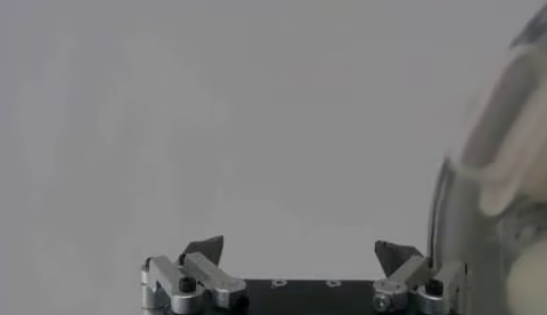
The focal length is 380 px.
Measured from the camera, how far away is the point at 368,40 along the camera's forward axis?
1.723 feet

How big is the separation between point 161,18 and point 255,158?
0.25m

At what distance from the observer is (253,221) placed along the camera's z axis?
586mm

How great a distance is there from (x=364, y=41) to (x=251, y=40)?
0.16 metres

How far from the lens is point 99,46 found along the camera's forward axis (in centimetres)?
56.3

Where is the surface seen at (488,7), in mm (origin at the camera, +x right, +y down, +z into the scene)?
(286, -199, 489)

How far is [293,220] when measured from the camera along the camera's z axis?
1.904ft

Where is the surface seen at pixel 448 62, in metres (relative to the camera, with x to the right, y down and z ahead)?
(0.247, -0.134, 0.523)

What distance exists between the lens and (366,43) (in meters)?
0.53

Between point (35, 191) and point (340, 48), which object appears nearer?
point (340, 48)

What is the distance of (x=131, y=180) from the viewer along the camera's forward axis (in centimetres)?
58.8

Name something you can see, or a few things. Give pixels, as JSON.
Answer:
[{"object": "lid handle", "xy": [535, 121]}]

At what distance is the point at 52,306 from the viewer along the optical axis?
24.34 inches

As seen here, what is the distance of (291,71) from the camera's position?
55.3 centimetres

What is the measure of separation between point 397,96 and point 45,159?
1.808ft

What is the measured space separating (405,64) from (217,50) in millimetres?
274

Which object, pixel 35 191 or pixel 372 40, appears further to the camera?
pixel 35 191

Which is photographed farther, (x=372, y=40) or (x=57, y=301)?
(x=57, y=301)
